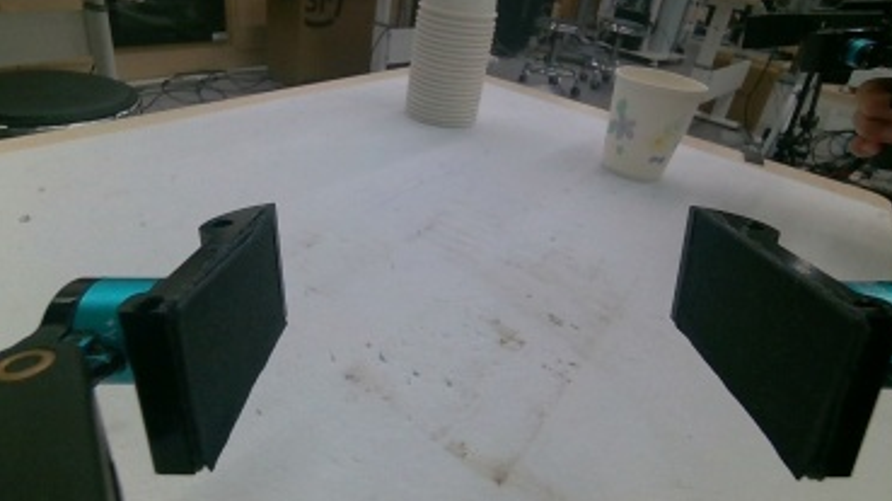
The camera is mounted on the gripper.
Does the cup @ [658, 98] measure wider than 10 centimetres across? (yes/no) no
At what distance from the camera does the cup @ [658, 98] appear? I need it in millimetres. 403 millimetres
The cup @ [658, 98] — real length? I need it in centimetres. 9.6 centimetres
